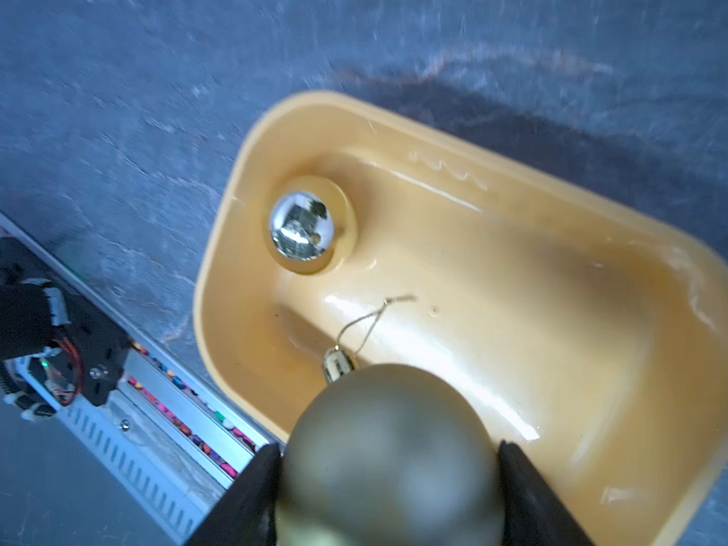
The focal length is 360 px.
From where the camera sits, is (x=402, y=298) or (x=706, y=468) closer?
(x=706, y=468)

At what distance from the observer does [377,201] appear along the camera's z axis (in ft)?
0.774

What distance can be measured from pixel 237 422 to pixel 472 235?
0.748 ft

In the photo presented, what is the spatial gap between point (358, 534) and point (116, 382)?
1.175 feet

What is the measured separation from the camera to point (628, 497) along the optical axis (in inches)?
6.28

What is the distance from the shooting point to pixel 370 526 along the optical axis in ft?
0.229

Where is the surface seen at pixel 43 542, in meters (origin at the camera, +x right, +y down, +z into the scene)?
(-0.323, 0.254, 0.386)

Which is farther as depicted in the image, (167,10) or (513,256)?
(167,10)

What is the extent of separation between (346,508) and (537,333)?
167mm

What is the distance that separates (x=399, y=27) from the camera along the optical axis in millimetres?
228

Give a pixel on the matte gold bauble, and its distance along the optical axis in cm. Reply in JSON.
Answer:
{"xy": [389, 484], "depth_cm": 7.1}

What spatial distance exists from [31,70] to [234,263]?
351 millimetres

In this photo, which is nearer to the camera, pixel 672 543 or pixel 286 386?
pixel 672 543

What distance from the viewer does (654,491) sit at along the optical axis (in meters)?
0.146

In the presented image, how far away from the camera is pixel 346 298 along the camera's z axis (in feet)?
0.806

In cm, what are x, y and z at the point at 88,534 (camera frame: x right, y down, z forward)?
(-26.1, 23.3, 36.1)

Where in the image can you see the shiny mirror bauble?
[303, 225]

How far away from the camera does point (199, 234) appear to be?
298 millimetres

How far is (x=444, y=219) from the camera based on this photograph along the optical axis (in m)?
0.220
